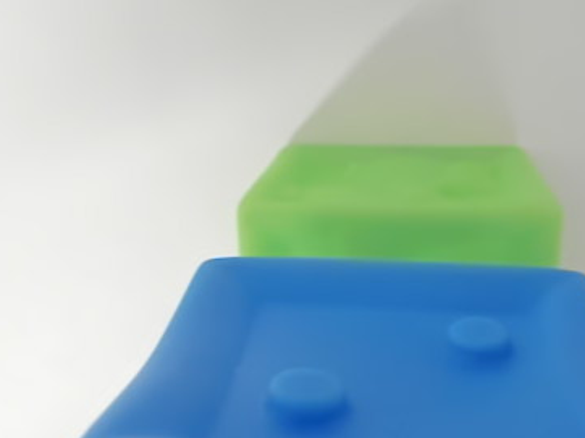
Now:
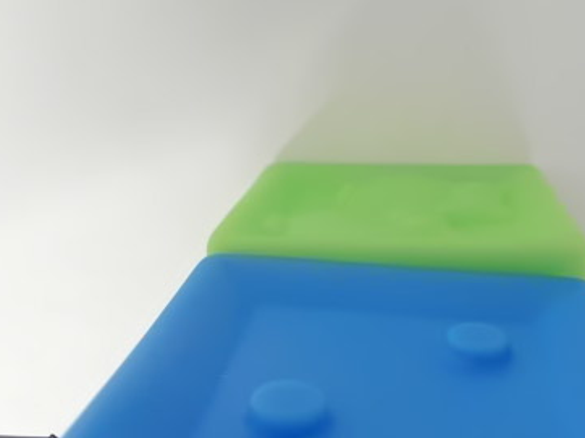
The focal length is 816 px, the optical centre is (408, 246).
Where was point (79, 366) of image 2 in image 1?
[107, 326]
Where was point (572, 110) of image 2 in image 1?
[555, 97]
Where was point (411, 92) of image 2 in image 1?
[410, 80]
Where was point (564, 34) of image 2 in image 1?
[547, 28]
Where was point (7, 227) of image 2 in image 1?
[44, 199]
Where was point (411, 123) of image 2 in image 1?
[409, 108]
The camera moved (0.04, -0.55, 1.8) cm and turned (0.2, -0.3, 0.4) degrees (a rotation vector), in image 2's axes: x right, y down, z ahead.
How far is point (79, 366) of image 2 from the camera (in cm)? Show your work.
Same point in image 1: (107, 326)
Lens distortion: small
With the camera's turn undone = (107, 326) rotated by (-0.2, 0.3, -0.4) degrees = (112, 331)
Parallax in y = 331 − 366 = -35 px
Pixels from centre = 331 − 246 = 85 px
Depth = (focal length × move down − pixels from centre × move ahead) / parallax = (816 × (-0.55) − 85 × 1.8) / (-35) = (-448.8 − 153) / (-35) = -601.8 / (-35) = 17.2 cm
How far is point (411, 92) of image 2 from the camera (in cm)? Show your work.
Same point in image 1: (410, 80)
Lens distortion: small
With the camera's turn undone = (410, 80) rotated by (-0.2, 0.3, -0.4) degrees = (413, 83)
Parallax in y = 83 − 92 = -9 px, too small to triangulate
Estimated depth ≈ 15.7 cm
